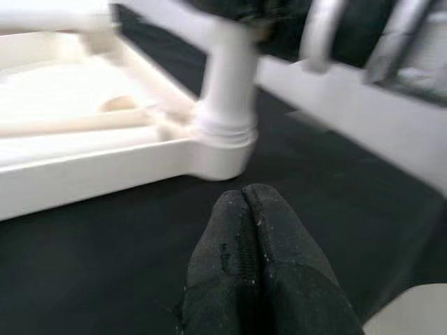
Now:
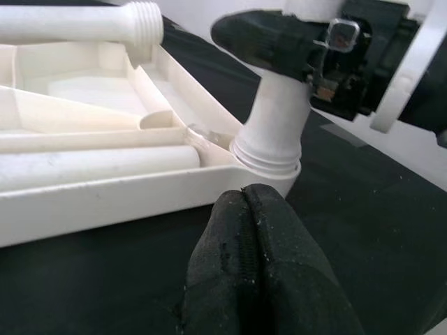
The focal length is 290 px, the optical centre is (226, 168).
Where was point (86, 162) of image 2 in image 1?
[48, 146]
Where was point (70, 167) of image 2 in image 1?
[32, 151]
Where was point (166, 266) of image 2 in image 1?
[129, 235]
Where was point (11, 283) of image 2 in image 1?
out of view
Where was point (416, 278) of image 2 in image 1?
[363, 233]
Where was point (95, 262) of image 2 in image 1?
[62, 235]
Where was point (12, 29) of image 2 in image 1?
out of view
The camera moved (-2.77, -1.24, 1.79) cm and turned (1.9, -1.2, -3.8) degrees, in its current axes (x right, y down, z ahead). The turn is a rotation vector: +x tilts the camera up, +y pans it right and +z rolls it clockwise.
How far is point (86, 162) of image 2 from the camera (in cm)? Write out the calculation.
In image 1: (48, 146)
Lens distortion: small
With the camera's turn undone = (48, 146) rotated by (-1.9, 1.2, 3.8) degrees = (58, 144)
Shift in x = 58 − 86 = -28 px
Pixels from centre = 58 − 226 = -168 px
Depth = (focal length × move right − pixels from centre × move ahead) / shift = (290 × (-2.77) − (-168) × 1.79) / (-28) = (-803.3 − (-300.72)) / (-28) = -502.58 / (-28) = 17.9 cm
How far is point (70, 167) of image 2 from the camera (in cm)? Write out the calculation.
In image 1: (32, 151)
Lens distortion: small
With the camera's turn undone = (32, 151) rotated by (-1.9, 1.2, 3.8) degrees = (42, 148)
Shift in x = 42 − 70 = -28 px
Pixels from centre = 42 − 226 = -184 px
Depth = (focal length × move right − pixels from centre × move ahead) / shift = (290 × (-2.77) − (-184) × 1.79) / (-28) = (-803.3 − (-329.36)) / (-28) = -473.94 / (-28) = 16.9 cm
